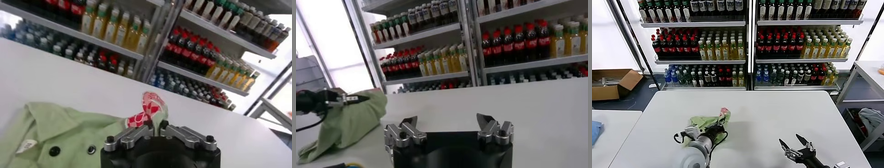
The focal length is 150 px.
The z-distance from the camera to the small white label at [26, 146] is 22.5 centimetres.
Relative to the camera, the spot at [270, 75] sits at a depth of 181.0 centimetres.
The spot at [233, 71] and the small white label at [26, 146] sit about 132.2 centimetres from each other.
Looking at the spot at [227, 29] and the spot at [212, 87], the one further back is the spot at [212, 87].
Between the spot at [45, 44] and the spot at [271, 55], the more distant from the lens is the spot at [271, 55].
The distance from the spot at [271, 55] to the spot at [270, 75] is 84.6 centimetres.
